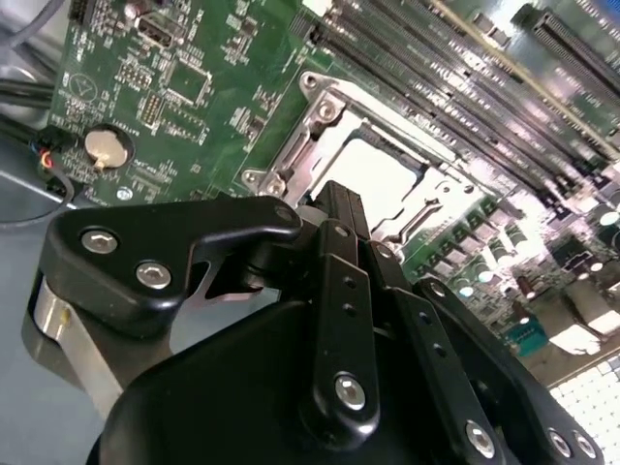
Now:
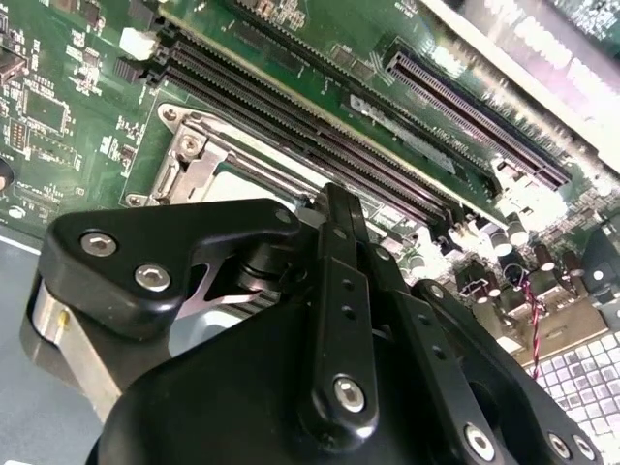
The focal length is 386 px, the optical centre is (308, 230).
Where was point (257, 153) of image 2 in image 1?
[386, 122]
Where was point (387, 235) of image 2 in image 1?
[493, 210]
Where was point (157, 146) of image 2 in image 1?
[288, 117]
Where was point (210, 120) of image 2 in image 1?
[347, 88]
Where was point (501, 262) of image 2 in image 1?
[604, 233]
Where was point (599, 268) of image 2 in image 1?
out of view
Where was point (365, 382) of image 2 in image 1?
on the gripper
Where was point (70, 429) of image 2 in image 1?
hidden
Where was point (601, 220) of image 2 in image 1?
out of view
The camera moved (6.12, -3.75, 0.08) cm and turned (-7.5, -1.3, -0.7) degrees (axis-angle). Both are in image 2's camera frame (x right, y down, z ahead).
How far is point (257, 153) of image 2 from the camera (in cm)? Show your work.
In image 1: (386, 122)
Lens distortion: small
Corrected for the turn = (386, 122) rotated by (7.5, 1.3, 0.7) degrees = (401, 65)
Shift in x = 401 - 257 = 144 px
Pixels from centre = 401 - 308 = 93 px
Depth = (focal length * move right - pixels from centre * move ahead) / shift = (386 * 6.12 - 93 * 0.08) / 144 = (2362.32 - 7.44) / 144 = 2354.88 / 144 = 16.4 cm
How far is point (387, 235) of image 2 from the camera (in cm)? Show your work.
In image 1: (493, 210)
Lens distortion: small
Corrected for the turn = (493, 210) rotated by (7.5, 1.3, 0.7) degrees = (507, 161)
Shift in x = 507 - 387 = 120 px
Pixels from centre = 507 - 308 = 199 px
Depth = (focal length * move right - pixels from centre * move ahead) / shift = (386 * 6.12 - 199 * 0.08) / 120 = (2362.32 - 15.92) / 120 = 2346.4 / 120 = 19.6 cm
